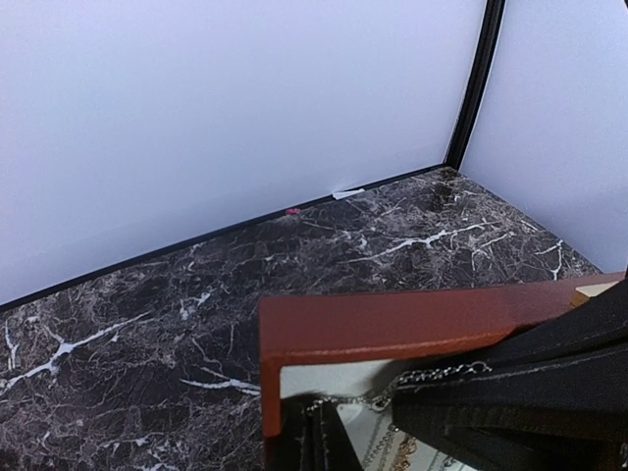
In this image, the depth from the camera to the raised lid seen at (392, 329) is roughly 8 cm.
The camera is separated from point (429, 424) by 8 cm.
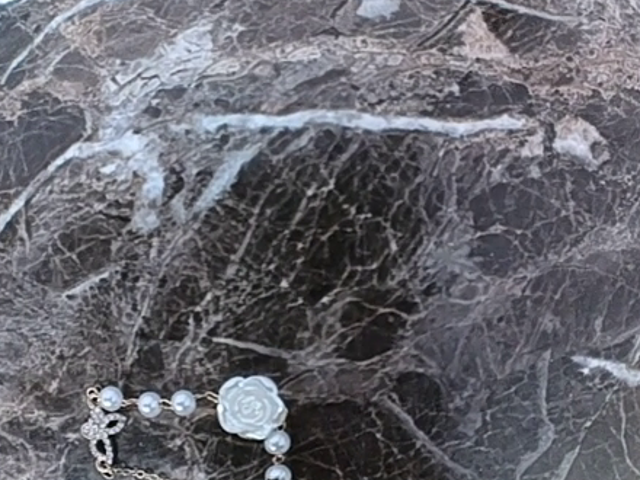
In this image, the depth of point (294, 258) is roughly 11 cm.
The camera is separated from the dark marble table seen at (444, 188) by 11 cm.
